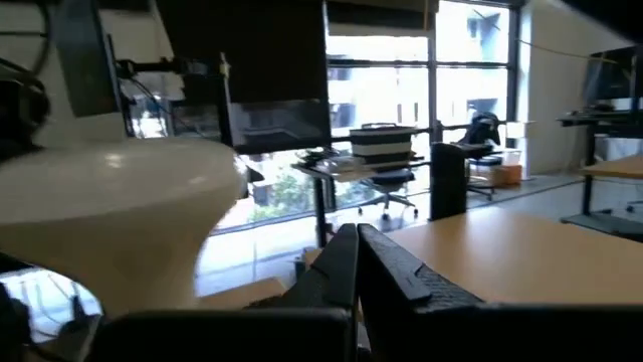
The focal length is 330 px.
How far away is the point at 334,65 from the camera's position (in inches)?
135.18

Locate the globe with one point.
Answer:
(111,217)

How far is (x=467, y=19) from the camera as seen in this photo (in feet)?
13.03

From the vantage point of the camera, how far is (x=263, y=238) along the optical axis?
9.707 ft

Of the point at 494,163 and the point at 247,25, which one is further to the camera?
the point at 494,163

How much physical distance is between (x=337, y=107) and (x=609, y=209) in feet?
8.67

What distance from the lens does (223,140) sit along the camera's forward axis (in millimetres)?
1240

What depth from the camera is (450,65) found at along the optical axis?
395.4cm

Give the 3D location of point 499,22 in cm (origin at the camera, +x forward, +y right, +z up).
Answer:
(412.9, 221.1, 204.1)

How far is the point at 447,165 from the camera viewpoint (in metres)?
1.12

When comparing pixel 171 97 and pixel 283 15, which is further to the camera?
pixel 283 15

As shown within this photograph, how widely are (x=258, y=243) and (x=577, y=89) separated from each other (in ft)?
14.68

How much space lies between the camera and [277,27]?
122.74 inches

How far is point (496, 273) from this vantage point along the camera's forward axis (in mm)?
658

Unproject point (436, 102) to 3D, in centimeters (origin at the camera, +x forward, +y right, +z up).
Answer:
(394.1, 132.8, 97.0)

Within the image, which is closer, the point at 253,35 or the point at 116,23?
the point at 116,23

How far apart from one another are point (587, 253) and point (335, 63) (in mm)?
3105

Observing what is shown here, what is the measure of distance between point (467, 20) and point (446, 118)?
122.3 cm
